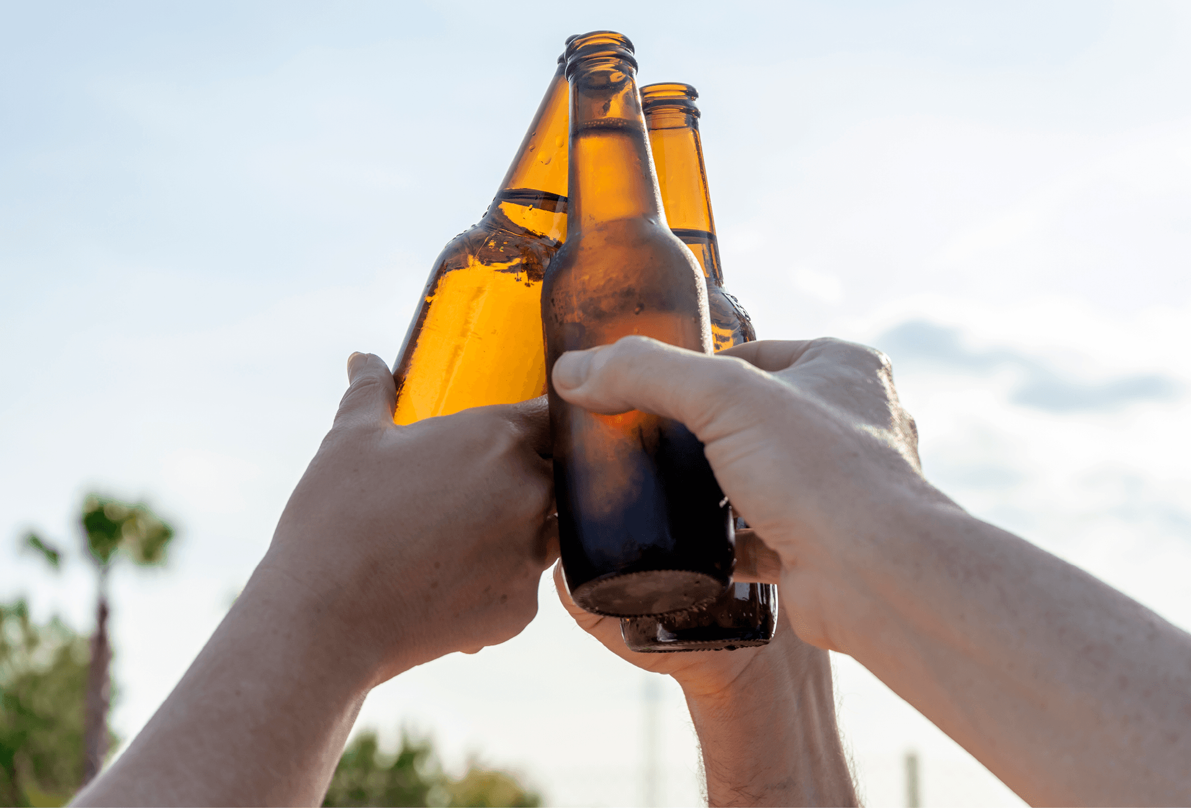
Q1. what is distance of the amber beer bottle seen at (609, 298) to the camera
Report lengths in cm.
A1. 50.3 centimeters.

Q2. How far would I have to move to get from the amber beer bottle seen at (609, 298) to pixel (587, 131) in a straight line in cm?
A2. 7.2 centimeters.

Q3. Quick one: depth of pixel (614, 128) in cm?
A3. 52.5 centimeters.

